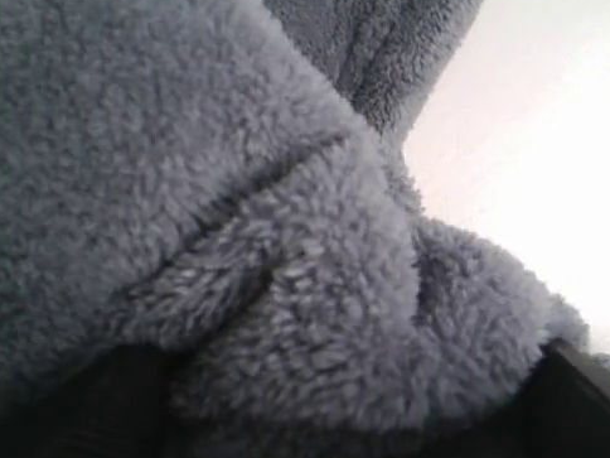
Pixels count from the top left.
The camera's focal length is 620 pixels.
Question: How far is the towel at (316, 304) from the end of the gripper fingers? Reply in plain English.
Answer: The towel at (316, 304) sits 0.036 m from the gripper's fingertips.

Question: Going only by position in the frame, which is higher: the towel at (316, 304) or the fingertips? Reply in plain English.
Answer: The towel at (316, 304) is higher in the frame.

